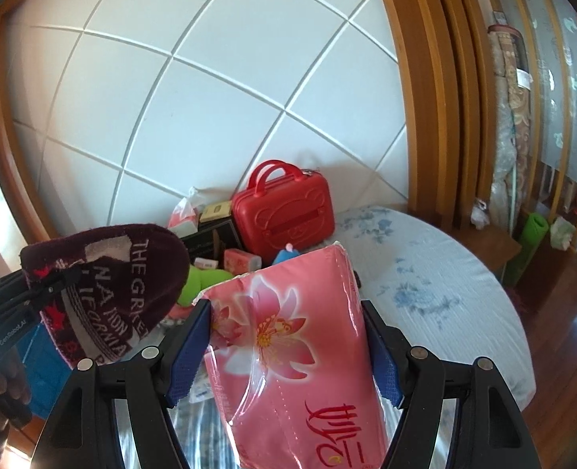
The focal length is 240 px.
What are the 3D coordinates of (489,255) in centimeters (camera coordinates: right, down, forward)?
(88.9, 8.8, 80.4)

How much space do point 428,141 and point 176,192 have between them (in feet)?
3.095

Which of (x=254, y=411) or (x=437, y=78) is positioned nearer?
(x=254, y=411)

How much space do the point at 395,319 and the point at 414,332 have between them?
0.059m

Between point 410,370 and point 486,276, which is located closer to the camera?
point 410,370

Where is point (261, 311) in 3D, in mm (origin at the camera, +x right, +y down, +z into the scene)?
(-11, 32, 98)

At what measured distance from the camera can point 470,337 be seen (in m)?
0.411

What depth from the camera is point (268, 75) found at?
0.663m

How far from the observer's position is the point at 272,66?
2.132 feet

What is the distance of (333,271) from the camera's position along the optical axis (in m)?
0.097

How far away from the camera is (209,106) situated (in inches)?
26.69

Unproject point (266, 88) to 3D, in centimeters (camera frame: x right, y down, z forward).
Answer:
(-6.8, -46.9, 68.6)

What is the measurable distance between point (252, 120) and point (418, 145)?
1.943 feet

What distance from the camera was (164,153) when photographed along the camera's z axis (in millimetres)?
721

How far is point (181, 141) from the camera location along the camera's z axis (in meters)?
0.716

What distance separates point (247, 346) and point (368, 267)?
2.139 feet

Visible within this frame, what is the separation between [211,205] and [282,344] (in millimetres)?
792

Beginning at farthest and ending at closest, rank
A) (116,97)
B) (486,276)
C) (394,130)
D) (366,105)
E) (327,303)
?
(394,130), (366,105), (116,97), (486,276), (327,303)

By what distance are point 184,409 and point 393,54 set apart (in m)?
1.275

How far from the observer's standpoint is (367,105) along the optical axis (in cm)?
76.9

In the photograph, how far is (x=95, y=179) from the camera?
68.9 cm

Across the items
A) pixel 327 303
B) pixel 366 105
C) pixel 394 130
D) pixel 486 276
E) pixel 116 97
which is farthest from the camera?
pixel 394 130

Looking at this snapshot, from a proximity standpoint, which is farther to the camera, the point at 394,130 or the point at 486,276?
the point at 394,130
